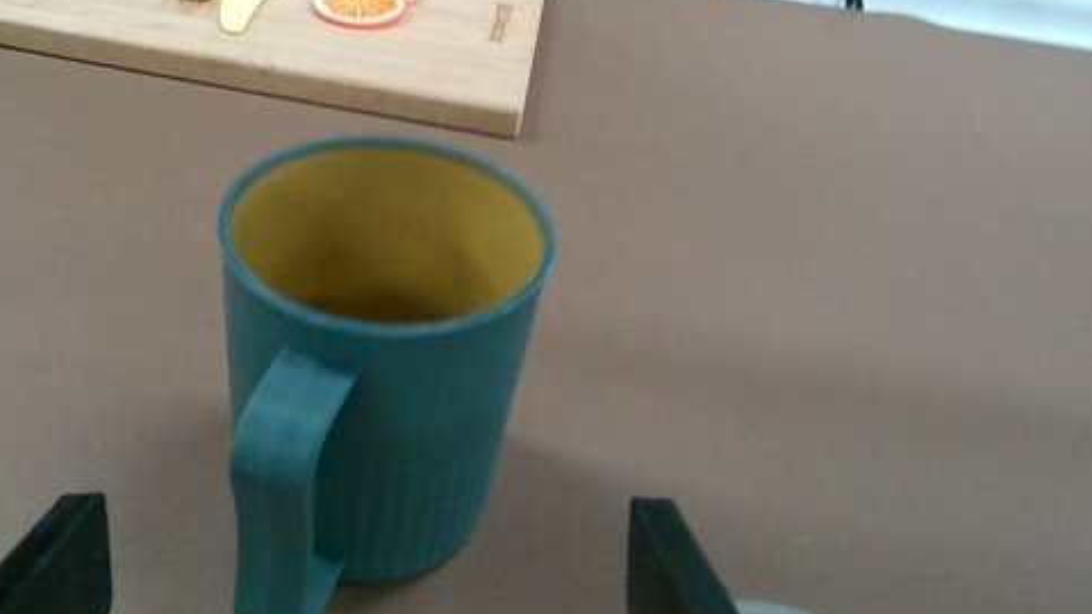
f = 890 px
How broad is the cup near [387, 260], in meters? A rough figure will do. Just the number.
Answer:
0.07
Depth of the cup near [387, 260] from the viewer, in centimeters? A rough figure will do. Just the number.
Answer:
26
